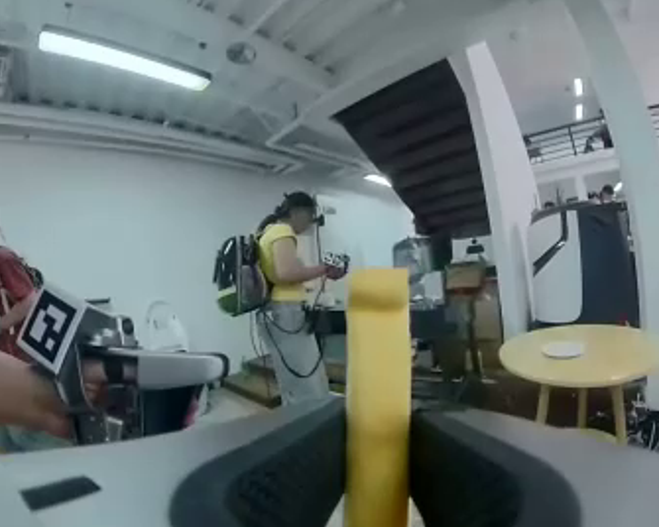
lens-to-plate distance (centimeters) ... 81
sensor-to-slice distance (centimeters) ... Can't see any slice.
